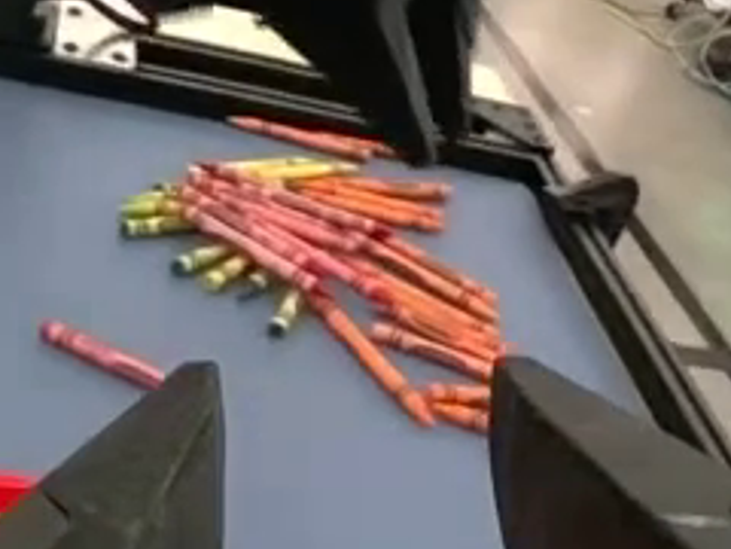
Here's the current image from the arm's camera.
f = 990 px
Find which of the surface at x=111, y=47 and the surface at x=41, y=358 lies farther from the camera. Answer: surface at x=111, y=47
If you stretched a string from the surface at x=409, y=132 straight to the surface at x=41, y=358, how long would it be in centimetres? Answer: 18.3
Depth order question: does the surface at x=211, y=327 come after the surface at x=571, y=291 going away from the camera? Write 1 for yes and 0 for no. Answer: 0
The surface at x=165, y=62 is less than 100 centimeters from camera, true? Write 1 for yes and 0 for no. Answer: 1
If you stretched a string from the surface at x=165, y=62 straight to the surface at x=111, y=47, how long would it be in centimetres? Answer: 4.4
Report the depth value at the surface at x=409, y=132. Report lengths in centimetres. Answer: 35.3
What depth would a depth sensor at the camera report for the surface at x=406, y=80 in centimetres? Answer: 34.5
